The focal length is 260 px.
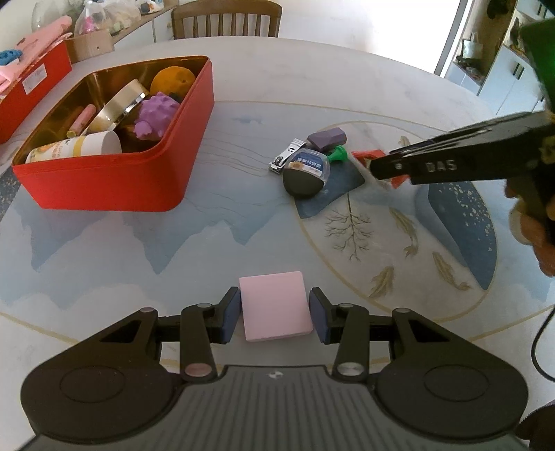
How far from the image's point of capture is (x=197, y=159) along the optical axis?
9.42 inches

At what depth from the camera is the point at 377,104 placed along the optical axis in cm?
33.0

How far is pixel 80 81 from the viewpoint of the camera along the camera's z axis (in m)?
0.23

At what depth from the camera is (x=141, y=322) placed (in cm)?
8.4

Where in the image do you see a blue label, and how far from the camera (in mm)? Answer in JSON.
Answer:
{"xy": [313, 161], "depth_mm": 224}

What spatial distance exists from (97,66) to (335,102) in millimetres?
528

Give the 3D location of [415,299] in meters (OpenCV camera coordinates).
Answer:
(0.112, 0.055, 0.179)

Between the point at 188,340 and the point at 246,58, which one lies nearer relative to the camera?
the point at 188,340

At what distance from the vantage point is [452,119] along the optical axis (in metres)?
0.35

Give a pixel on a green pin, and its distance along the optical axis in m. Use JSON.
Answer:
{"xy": [336, 153], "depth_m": 0.240}

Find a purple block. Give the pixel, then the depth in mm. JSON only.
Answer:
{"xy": [328, 137], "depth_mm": 250}

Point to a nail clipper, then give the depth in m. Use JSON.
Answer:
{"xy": [289, 151], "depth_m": 0.245}

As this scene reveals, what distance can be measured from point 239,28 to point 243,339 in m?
1.18

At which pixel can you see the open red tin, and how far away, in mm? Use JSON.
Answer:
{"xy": [114, 187], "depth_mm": 176}

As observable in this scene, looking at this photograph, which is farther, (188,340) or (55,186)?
(55,186)

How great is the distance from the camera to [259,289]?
0.15 meters

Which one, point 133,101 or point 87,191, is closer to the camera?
point 87,191

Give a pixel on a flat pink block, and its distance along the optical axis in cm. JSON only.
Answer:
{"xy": [274, 305], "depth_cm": 14.8}

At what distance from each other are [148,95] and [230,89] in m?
0.13

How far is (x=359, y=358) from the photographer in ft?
0.20

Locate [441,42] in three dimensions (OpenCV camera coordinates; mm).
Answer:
(863, -973, 850)

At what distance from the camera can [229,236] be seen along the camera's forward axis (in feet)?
0.65

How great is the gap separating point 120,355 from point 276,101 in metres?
0.32
